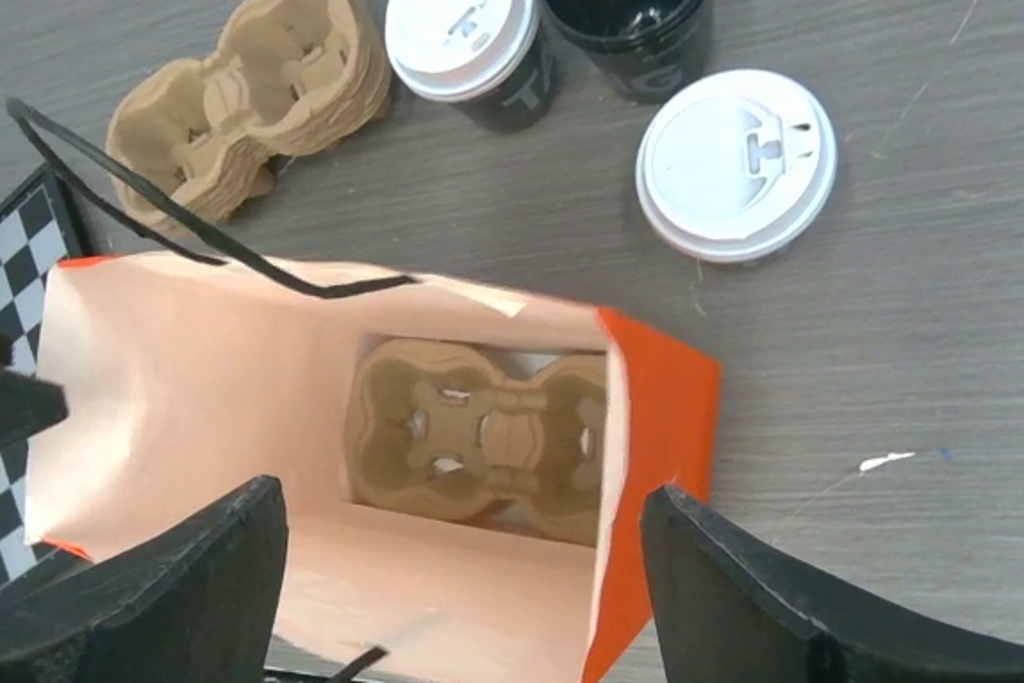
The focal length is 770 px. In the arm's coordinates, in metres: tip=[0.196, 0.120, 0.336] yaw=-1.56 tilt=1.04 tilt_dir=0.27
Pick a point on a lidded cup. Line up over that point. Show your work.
Lidded cup: pixel (462, 25)
Going straight down, the gripper lands at: (698, 494)
Offset right in the image: about -0.097 m
Offset up in the image: about 0.249 m
Image right, in the arm's axes = (cos(yaw), sin(yaw)) = (cos(-1.56), sin(-1.56)) = (0.011, -1.000)
Image up, in the arm's axes = (-sin(yaw), cos(yaw)) = (1.000, 0.011)
Move = offset right * image right + offset up * image up = -0.097 * (0.011, -1.000) + 0.249 * (1.000, 0.011) = (0.248, 0.100) m
Target = tip + move = (0.196, 0.120) + (0.248, 0.100) = (0.444, 0.220) m
Distance to move = sqrt(0.248^2 + 0.100^2) = 0.267 m
Lined up already (within 0.02 m)? 0.267 >= 0.02, so no
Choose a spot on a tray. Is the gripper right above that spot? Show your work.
Tray: pixel (480, 427)
Going straight down, the gripper lands at: (698, 494)
Offset right in the image: about -0.119 m
Offset up in the image: about 0.041 m
Image right, in the arm's axes = (cos(yaw), sin(yaw)) = (cos(-1.56), sin(-1.56)) = (0.011, -1.000)
Image up, in the arm's axes = (-sin(yaw), cos(yaw)) = (1.000, 0.011)
Move = offset right * image right + offset up * image up = -0.119 * (0.011, -1.000) + 0.041 * (1.000, 0.011) = (0.040, 0.119) m
Target = tip + move = (0.196, 0.120) + (0.040, 0.119) = (0.236, 0.239) m
Distance to move = sqrt(0.040^2 + 0.119^2) = 0.126 m
Lined up (within 0.02 m)? 0.126 >= 0.02, so no
